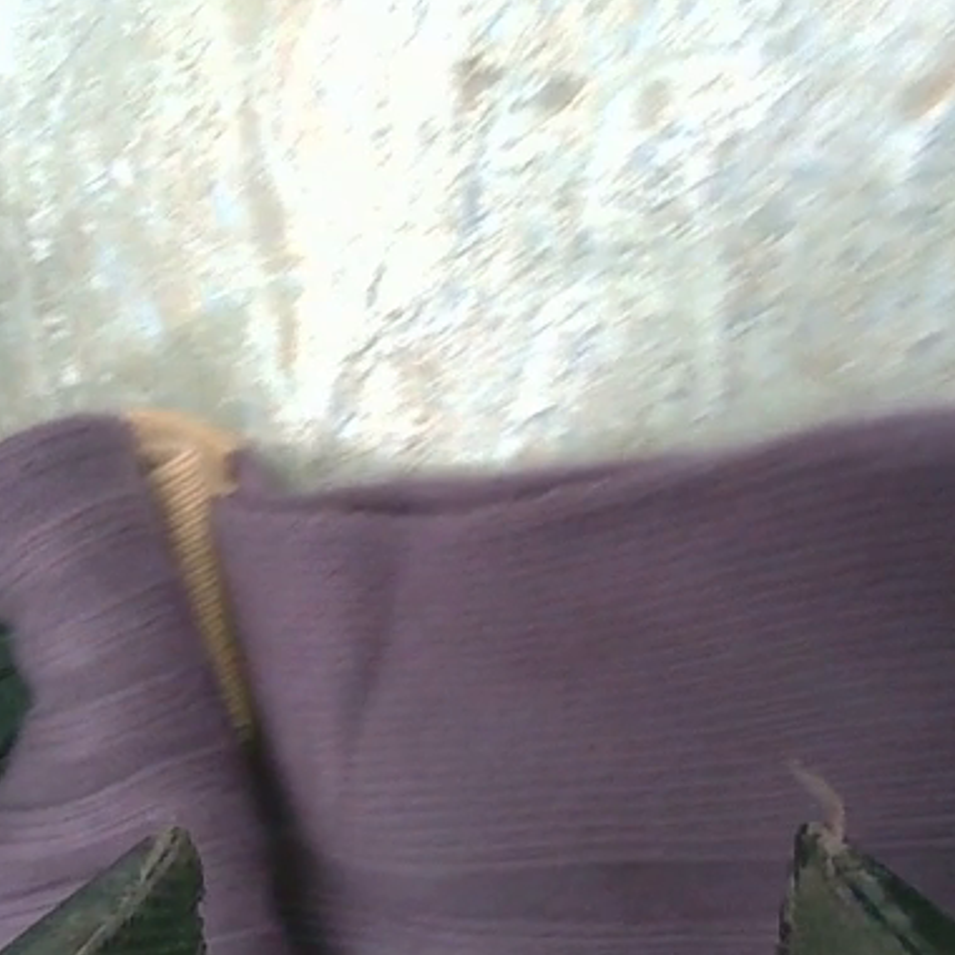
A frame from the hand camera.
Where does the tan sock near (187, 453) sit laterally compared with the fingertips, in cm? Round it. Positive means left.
+4
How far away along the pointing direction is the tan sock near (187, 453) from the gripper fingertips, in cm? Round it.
6
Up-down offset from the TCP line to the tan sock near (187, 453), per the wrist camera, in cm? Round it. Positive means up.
+2
